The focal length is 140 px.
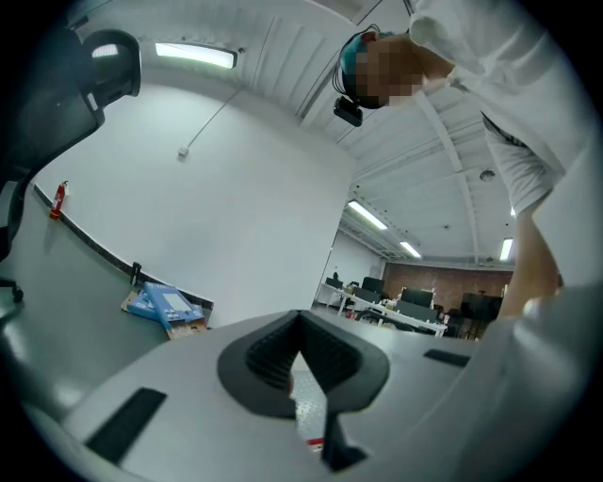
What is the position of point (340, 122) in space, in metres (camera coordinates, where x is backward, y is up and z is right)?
(-1.477, 1.533, 0.503)

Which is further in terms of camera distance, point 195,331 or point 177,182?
point 177,182

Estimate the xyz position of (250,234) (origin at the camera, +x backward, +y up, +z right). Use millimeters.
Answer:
(-1320, 68, -492)

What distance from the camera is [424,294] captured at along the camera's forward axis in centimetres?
198.3

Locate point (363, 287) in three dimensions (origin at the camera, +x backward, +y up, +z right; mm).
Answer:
(-3277, -1136, 1533)

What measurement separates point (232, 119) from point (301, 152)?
2.959 feet

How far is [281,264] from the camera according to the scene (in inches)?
57.00

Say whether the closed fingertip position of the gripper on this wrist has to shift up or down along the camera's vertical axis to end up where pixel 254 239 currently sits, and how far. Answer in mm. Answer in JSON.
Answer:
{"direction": "up", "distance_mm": 76}

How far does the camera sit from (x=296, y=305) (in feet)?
4.958

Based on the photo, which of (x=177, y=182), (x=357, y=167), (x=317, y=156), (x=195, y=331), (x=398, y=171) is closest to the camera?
(x=195, y=331)

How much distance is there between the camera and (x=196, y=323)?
74.5cm

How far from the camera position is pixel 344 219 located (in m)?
4.030

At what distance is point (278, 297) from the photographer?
1.428m

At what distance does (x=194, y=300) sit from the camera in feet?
3.521

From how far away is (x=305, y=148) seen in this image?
5.163ft

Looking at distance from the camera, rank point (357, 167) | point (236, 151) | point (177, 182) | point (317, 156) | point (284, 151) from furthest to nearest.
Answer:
point (357, 167) → point (317, 156) → point (284, 151) → point (236, 151) → point (177, 182)

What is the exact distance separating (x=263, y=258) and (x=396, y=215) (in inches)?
122.75

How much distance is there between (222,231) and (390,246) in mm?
4982

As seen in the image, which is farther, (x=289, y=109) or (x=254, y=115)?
(x=289, y=109)

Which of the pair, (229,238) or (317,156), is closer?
(229,238)

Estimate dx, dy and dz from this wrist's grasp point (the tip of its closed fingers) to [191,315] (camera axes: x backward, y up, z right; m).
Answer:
(-0.640, -0.443, -0.741)

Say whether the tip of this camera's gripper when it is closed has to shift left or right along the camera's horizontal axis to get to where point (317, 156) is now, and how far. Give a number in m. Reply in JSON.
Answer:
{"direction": "right", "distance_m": 0.190}

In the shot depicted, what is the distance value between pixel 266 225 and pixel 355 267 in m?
4.472

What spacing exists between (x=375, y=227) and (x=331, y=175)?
112.87 inches

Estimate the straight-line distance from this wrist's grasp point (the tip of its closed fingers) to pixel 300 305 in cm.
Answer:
156.8

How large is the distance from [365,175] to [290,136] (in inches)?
56.25

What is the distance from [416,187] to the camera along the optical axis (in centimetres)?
191.5
